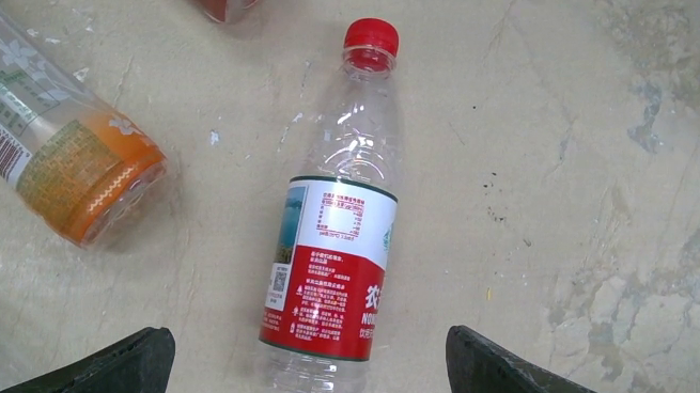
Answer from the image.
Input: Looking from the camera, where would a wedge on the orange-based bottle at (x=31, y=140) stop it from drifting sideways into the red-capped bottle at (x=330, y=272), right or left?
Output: right
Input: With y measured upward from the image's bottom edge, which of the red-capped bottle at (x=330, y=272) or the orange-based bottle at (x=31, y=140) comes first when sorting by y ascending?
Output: the red-capped bottle
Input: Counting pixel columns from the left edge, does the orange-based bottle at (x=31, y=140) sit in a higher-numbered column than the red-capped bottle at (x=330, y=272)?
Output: no
